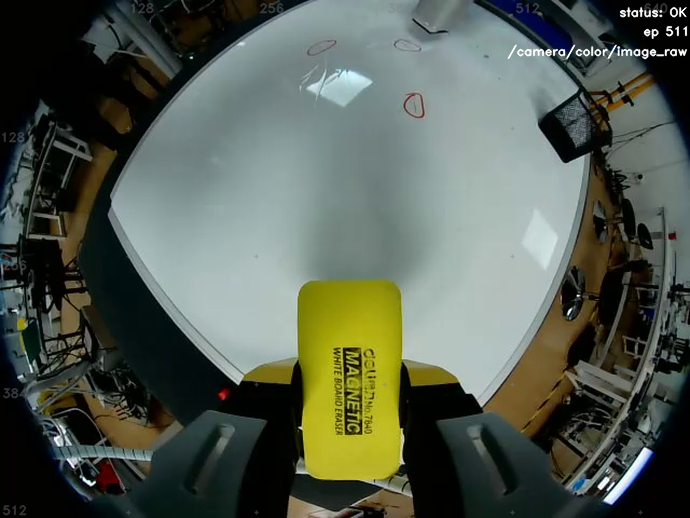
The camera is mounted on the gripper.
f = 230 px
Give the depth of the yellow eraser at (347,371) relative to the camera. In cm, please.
Roughly 8.7 centimeters.
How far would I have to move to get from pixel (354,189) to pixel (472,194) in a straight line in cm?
Roughly 11.8 centimeters.
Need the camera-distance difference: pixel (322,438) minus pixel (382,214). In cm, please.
Roughly -11.5 centimeters.
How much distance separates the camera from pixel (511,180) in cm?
Roughly 19.5 centimeters.
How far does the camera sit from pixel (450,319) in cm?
Roughly 19.5 centimeters.
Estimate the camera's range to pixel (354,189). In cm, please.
Roughly 19.4 centimeters.
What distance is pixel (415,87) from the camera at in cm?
Roughly 19.4 centimeters.
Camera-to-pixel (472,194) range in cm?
Roughly 19.4 centimeters.
